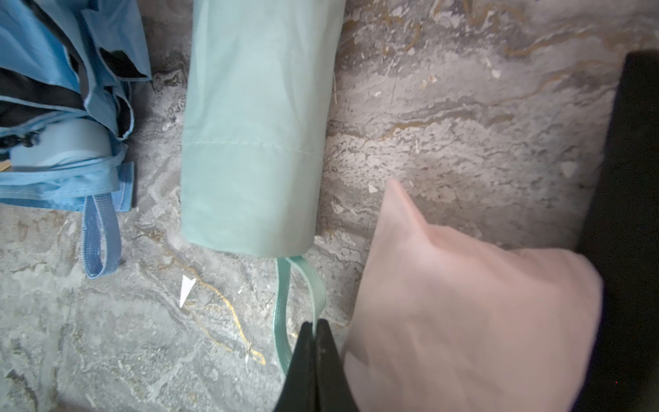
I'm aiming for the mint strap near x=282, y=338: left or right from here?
left
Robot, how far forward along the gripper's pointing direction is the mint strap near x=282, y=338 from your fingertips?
1.2 cm
